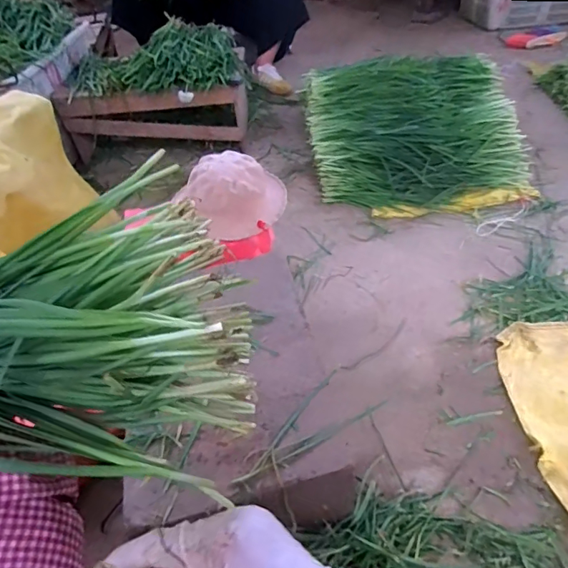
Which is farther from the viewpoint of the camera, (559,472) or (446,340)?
(446,340)

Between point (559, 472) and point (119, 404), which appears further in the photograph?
point (559, 472)

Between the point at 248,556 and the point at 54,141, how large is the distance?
48.97 inches

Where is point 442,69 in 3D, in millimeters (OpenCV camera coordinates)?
(487, -661, 1418)

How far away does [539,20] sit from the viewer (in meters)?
2.322

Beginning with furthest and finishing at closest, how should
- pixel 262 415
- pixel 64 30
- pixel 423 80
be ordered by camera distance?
1. pixel 64 30
2. pixel 423 80
3. pixel 262 415

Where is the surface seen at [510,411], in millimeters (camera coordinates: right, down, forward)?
(410, 231, 836)

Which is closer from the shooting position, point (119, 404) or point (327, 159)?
point (119, 404)

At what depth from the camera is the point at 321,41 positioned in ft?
8.167

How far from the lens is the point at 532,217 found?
1.218 metres

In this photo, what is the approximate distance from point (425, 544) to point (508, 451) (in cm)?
22.8

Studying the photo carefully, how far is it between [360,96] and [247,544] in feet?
4.536

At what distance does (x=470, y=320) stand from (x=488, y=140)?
603 mm

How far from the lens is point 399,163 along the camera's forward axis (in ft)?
4.239

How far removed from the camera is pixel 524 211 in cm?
123.8

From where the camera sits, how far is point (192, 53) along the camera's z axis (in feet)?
4.757

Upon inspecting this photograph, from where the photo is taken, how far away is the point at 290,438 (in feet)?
1.993

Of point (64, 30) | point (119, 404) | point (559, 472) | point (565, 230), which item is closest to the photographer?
point (119, 404)

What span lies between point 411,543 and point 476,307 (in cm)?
52.9

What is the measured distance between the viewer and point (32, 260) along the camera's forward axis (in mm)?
329

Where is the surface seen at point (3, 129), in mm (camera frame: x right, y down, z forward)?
(-641, -353, 1056)

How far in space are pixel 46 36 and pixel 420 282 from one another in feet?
4.618

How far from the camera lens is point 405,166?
1291mm
